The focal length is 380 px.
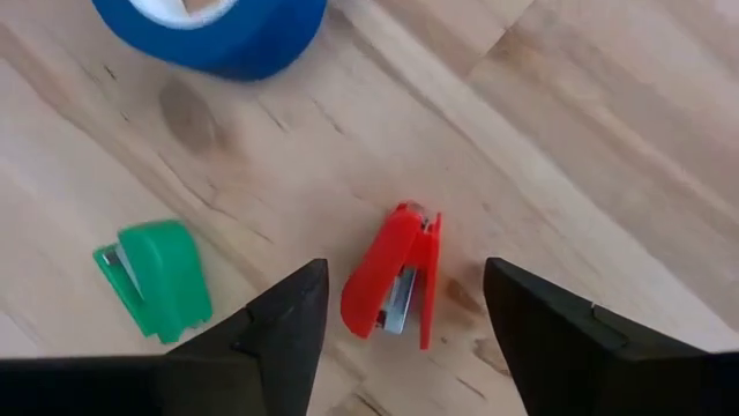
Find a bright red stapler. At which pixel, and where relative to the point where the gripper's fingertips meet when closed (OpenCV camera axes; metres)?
(393, 275), offset (-0.006, 0.000, -0.004)

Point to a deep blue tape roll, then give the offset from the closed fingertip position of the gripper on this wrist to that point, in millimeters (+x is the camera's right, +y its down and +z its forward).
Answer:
[231,28], offset (-47, -64, -16)

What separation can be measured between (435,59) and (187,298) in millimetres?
109

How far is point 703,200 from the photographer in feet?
0.326

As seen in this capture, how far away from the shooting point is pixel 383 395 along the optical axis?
0.408ft

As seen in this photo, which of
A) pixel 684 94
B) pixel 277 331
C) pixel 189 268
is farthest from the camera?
pixel 189 268

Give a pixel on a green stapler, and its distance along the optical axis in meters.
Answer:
[156, 277], 0.116 meters

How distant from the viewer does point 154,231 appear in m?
0.120

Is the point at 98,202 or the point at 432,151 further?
the point at 98,202

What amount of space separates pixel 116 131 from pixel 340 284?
9.6cm

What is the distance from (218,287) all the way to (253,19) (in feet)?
0.288

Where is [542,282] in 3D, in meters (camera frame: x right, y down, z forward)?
(0.039, 0.017, 0.087)

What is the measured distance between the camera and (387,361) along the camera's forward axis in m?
0.123

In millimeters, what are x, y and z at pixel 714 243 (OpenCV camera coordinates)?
(91, 9, 100)

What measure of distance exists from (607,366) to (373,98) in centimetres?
8.8

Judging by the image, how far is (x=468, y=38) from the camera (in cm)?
10.5

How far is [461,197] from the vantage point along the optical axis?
0.366 feet

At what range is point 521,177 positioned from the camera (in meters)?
0.108

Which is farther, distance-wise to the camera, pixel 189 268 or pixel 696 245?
pixel 189 268

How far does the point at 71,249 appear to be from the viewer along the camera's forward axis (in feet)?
0.463
